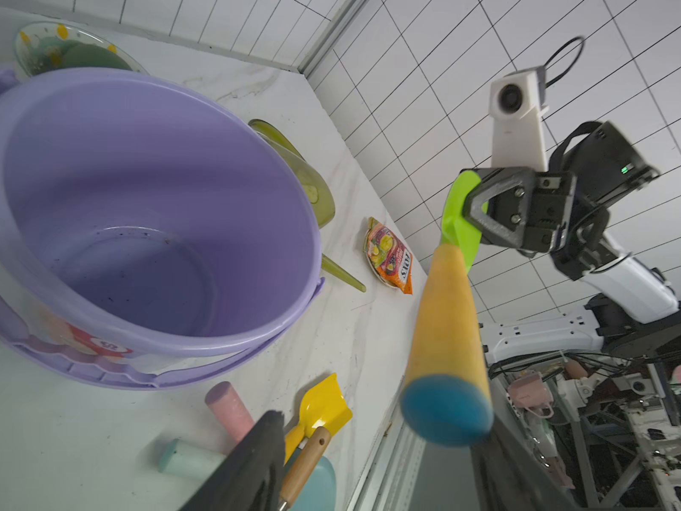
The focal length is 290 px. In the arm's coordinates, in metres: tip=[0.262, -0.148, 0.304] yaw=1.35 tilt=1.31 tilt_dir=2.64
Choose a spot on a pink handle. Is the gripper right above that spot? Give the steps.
Pink handle: at (223, 400)
Where the gripper would land: (126, 486)
Error right in the image: about 0.038 m
Error up in the image: about 0.061 m
Image right, in the arm's axes = (cos(yaw), sin(yaw)) = (cos(1.35), sin(1.35)) = (0.219, 0.976)
Image up, in the arm's axes = (-sin(yaw), cos(yaw)) = (-0.976, 0.219)
Move = error right * image right + error up * image up = 0.038 * (0.219, 0.976) + 0.061 * (-0.976, 0.219) = (-0.051, 0.050) m
Goal = tip + move = (0.262, -0.148) + (-0.051, 0.050) = (0.211, -0.098) m
Distance to move = sqrt((-0.051)^2 + 0.050^2) = 0.071 m
Lined up (within 0.02 m)? 0.071 >= 0.02, so no
